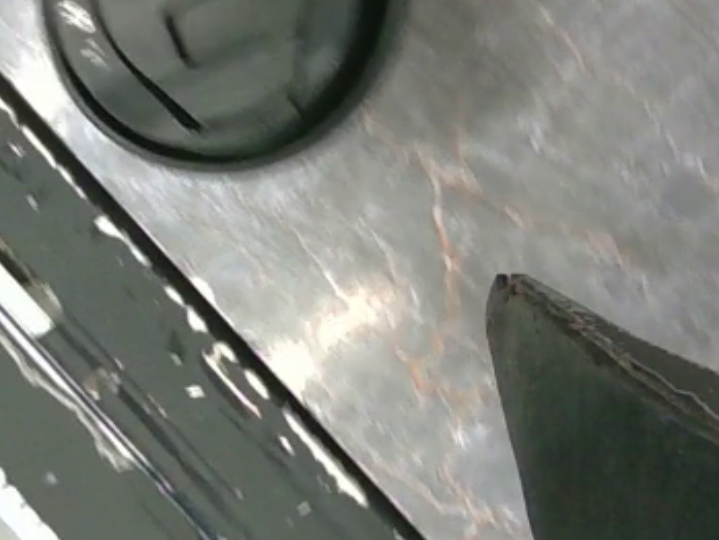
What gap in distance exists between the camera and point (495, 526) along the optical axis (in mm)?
352

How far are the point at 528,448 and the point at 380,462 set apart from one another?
218 millimetres

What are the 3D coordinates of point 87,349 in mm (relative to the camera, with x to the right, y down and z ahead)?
(-108, 32, 346)

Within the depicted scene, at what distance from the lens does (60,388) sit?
348 millimetres

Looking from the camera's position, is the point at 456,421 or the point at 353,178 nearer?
the point at 353,178

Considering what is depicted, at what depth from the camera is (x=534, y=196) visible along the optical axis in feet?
1.043

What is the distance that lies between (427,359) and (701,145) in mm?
119

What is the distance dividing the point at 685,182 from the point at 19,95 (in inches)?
9.52

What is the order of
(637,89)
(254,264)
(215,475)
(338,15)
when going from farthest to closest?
1. (215,475)
2. (254,264)
3. (637,89)
4. (338,15)

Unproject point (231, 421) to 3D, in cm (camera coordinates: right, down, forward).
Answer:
(-5.0, 5.9, 34.9)

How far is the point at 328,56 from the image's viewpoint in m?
0.191

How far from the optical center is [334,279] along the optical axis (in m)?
0.331

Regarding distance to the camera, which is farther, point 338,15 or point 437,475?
point 437,475

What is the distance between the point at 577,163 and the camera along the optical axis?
0.314 metres

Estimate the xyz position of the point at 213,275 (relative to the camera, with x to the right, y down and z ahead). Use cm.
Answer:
(-5.6, 0.2, 33.5)

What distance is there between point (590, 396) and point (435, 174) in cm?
21.2

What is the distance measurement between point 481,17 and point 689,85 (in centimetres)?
7.1

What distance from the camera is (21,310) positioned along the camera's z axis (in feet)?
1.125

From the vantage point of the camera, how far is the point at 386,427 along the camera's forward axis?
0.345 meters

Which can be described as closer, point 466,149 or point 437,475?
point 466,149

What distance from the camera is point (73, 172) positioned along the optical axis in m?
0.330

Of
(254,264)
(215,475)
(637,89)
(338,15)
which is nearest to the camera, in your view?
(338,15)

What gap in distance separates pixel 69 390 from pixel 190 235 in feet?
0.269
